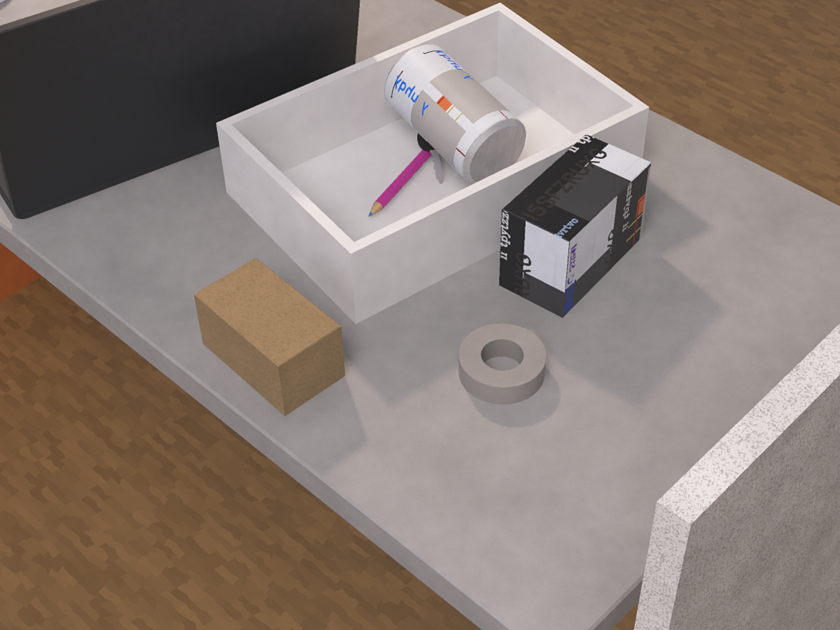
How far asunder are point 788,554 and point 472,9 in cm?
239.4

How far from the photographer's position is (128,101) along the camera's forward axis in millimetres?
1116

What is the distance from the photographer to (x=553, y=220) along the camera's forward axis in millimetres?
1024

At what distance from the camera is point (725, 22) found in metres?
3.024

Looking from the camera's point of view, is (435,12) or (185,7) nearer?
(185,7)

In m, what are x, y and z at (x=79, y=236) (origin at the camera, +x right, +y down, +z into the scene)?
(-0.286, -0.066, 1.141)

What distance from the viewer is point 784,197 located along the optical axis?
45.79 inches

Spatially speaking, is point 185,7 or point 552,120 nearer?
point 185,7

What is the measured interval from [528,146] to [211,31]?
0.298 metres

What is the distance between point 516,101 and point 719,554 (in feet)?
2.100

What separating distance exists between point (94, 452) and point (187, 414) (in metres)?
0.160

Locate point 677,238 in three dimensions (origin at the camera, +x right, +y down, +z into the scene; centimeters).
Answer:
(21.4, -6.4, 112.9)

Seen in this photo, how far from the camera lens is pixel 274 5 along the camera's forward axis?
1.123 meters

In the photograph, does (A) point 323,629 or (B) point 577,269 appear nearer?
(B) point 577,269

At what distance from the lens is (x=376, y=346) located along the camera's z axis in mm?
1046

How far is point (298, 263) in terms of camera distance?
1.110m

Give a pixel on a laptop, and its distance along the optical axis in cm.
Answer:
[147, 84], 111.3 cm

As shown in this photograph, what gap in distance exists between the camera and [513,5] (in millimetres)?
3085
